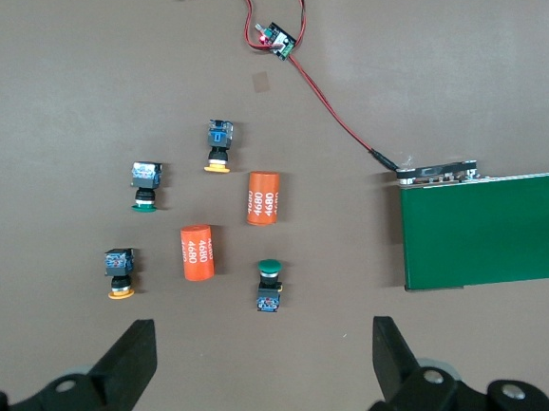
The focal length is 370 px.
tcp to the orange cylinder located at (x=197, y=247) along the approach axis, how far
Give it in centimeters. -> 39.9cm
Is the orange cylinder located at (x=197, y=247) to your left, gripper-wise? Reply YES or NO. -> YES
